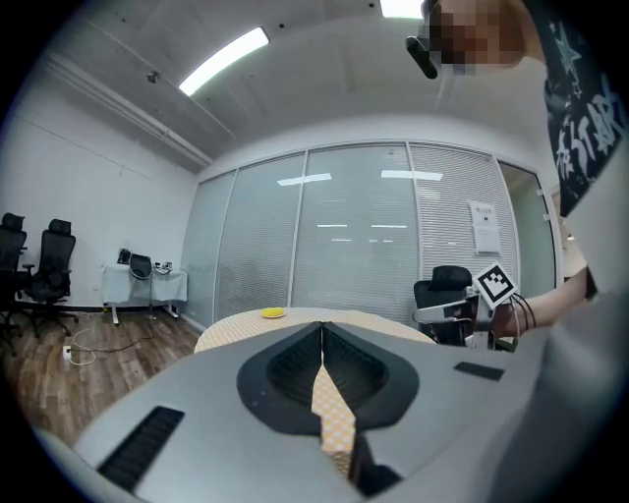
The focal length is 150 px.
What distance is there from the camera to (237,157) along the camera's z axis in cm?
184.8

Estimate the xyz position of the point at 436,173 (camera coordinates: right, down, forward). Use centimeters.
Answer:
(111.0, -71.7, 105.5)

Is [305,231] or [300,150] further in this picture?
[300,150]

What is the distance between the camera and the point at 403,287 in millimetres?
1037

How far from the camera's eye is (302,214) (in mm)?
1394

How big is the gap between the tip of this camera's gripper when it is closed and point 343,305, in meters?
1.137

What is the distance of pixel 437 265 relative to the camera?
3.173 ft

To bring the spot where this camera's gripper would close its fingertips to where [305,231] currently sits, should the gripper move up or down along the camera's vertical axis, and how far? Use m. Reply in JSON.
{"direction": "up", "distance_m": 0.234}

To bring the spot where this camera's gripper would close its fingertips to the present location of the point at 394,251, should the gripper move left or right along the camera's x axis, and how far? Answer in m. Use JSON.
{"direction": "right", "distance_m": 0.611}

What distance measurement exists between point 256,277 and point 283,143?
1.647 m

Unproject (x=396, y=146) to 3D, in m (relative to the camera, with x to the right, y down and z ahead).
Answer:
(0.809, -1.054, 1.213)

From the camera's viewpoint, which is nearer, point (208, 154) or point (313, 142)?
point (313, 142)

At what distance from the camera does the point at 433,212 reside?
1029 mm

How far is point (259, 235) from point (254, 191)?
1.936 ft

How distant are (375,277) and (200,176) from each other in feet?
10.429

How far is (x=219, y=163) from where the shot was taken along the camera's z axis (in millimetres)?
1974

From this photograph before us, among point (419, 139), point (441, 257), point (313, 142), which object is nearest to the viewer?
point (441, 257)

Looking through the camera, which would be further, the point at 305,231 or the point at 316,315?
the point at 305,231

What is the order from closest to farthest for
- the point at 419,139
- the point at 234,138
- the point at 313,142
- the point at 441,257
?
1. the point at 441,257
2. the point at 419,139
3. the point at 313,142
4. the point at 234,138

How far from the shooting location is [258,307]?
138.3 cm

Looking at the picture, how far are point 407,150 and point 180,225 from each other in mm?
3269

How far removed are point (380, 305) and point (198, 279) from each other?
224.9 cm

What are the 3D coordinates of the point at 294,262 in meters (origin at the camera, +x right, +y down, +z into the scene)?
(-0.201, 0.109, 1.336)

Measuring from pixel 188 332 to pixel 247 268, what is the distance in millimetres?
1264

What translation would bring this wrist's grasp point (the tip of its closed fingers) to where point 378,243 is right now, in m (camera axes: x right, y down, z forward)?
(0.496, -0.116, 1.036)

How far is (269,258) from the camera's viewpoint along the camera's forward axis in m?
1.421

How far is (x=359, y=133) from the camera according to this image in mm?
1337
